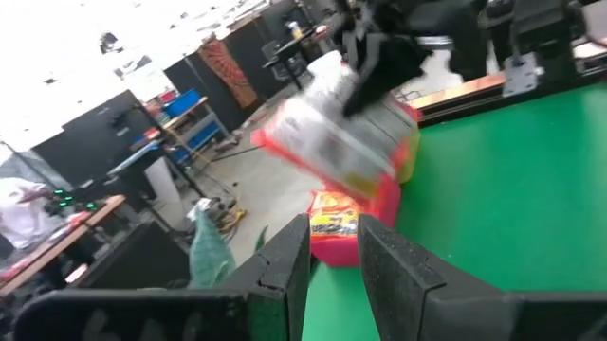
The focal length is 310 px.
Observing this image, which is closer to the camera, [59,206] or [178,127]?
[59,206]

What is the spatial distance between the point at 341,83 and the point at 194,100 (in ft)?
15.75

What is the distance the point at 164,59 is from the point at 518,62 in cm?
509.1

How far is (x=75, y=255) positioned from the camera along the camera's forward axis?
2.33 m

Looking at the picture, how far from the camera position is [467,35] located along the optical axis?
0.704ft

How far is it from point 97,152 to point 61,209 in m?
0.58

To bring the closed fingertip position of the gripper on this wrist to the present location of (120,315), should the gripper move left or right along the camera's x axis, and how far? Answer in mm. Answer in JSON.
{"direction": "left", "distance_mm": 32}

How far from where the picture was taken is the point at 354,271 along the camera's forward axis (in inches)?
18.08

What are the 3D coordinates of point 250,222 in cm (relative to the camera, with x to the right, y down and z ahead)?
(-48.7, 43.0, 270.8)

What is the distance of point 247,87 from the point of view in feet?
17.85

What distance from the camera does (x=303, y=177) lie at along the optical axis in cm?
287.1

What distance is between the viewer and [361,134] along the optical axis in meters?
0.30

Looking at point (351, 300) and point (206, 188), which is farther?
point (206, 188)

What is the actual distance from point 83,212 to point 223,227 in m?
1.10

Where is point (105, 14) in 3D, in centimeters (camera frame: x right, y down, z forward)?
(-278.9, -221.2, 422.8)

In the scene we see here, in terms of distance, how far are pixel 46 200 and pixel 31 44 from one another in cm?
246.0

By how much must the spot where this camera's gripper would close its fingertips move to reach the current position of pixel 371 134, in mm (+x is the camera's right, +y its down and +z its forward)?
(54, -57, 191)

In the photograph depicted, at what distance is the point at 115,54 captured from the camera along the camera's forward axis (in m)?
4.32

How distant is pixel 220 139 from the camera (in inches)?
200.18

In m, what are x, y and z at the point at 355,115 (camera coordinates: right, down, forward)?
(0.047, -0.056, 0.293)

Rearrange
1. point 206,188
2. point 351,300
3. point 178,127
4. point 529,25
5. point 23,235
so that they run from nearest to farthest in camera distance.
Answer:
point 351,300
point 529,25
point 23,235
point 206,188
point 178,127

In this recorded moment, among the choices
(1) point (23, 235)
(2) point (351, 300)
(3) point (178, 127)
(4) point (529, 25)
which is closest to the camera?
(2) point (351, 300)

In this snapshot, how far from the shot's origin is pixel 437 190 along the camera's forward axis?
19.85 inches

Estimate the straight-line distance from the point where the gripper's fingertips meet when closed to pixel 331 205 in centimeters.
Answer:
37.0

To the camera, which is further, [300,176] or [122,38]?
[122,38]

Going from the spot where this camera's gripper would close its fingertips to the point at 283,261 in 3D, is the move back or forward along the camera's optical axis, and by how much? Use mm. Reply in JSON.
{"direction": "back", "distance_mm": 40}

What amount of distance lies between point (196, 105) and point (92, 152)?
6.915ft
